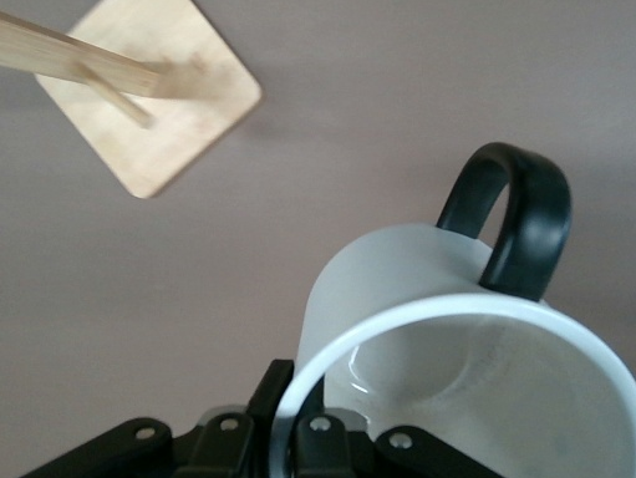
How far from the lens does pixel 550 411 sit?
0.495ft

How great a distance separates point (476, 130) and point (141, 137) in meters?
0.31

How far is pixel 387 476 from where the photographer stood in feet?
0.35

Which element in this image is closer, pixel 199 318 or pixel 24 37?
pixel 24 37

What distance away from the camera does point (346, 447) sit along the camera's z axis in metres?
0.11

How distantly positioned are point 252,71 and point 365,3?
0.388ft

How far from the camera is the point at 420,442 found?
110 mm

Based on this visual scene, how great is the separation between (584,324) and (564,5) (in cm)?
28.9

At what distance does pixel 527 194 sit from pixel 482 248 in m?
0.04

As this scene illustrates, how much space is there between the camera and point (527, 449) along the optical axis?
15.6 centimetres

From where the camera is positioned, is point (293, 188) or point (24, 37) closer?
point (24, 37)

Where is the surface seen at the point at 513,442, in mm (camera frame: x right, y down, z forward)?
(65, 68, 162)

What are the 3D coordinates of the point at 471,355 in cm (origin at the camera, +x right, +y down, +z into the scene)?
(5.9, 4.5, 18.6)

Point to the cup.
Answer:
(468, 315)

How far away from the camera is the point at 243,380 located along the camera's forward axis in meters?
0.50

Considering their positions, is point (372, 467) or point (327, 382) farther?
point (327, 382)

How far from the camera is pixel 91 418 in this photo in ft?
1.73

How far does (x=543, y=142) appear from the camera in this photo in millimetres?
426
